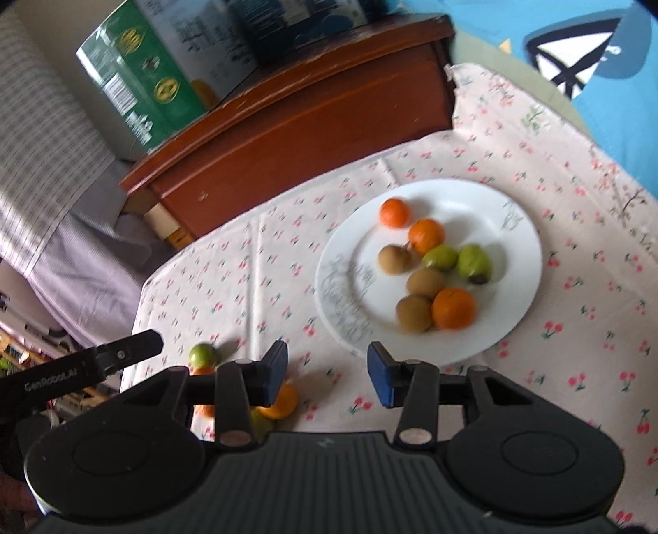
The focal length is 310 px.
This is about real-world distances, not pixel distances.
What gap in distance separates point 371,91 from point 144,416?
1.274 feet

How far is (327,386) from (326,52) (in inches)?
13.42

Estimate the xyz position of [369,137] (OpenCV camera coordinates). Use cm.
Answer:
(5.9, -18.5, 37.6)

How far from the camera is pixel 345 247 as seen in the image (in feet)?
1.005

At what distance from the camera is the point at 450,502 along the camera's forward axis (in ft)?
0.122

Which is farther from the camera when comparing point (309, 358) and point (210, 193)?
point (210, 193)

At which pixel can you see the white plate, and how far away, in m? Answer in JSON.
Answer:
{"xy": [513, 229], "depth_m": 0.228}

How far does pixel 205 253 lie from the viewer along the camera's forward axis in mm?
441

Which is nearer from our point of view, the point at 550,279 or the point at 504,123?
the point at 550,279

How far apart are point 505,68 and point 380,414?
1.068 ft

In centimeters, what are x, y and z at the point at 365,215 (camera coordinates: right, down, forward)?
(4.3, -6.6, 32.2)

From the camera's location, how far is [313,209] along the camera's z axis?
0.385 meters

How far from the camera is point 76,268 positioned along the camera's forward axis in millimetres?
496

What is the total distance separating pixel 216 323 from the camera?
1.111 ft

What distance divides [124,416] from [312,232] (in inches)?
12.45

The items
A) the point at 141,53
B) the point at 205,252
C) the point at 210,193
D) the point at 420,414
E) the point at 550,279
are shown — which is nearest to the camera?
the point at 420,414

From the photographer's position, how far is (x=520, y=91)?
198 mm

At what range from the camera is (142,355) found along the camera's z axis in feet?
0.575
